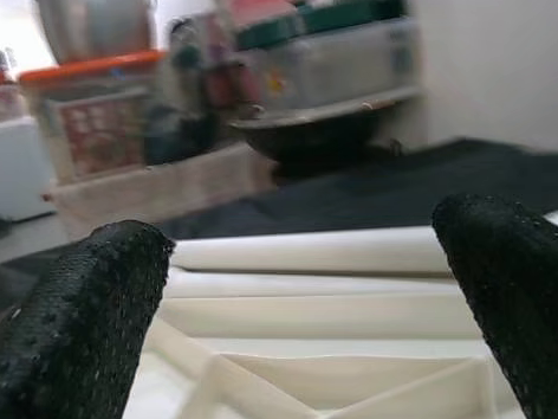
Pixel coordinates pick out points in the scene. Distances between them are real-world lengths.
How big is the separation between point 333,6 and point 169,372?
29.64 inches

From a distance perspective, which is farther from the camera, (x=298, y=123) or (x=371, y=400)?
(x=298, y=123)

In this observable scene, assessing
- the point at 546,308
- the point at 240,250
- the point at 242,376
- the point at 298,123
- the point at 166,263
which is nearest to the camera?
the point at 546,308

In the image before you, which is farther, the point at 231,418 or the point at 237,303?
the point at 237,303

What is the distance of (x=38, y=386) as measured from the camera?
5.8cm

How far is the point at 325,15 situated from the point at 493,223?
2.924 feet

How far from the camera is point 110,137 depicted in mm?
1118

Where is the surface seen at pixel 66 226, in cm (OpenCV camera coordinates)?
(-48.5, 3.9, 109.5)

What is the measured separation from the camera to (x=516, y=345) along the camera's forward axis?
77mm

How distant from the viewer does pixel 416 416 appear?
0.26 meters

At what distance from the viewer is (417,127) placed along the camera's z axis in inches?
39.57

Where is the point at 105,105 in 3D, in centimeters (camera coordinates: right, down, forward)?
(-40.1, -23.9, 110.0)

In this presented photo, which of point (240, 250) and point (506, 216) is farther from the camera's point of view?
point (240, 250)

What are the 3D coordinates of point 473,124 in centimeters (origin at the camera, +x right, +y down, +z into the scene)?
(35.3, -15.4, 86.6)

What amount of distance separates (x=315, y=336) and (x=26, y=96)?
97.9 cm

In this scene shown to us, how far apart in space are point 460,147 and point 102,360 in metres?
0.85

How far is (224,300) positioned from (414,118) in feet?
2.42

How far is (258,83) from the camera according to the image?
41.54 inches

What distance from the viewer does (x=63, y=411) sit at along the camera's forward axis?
6.2 cm

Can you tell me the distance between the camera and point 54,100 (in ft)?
3.53

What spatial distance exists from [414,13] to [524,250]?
0.97 metres

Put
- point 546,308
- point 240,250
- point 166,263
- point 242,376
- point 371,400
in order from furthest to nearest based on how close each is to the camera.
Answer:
point 240,250, point 242,376, point 371,400, point 166,263, point 546,308

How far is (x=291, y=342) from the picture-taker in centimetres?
37.4
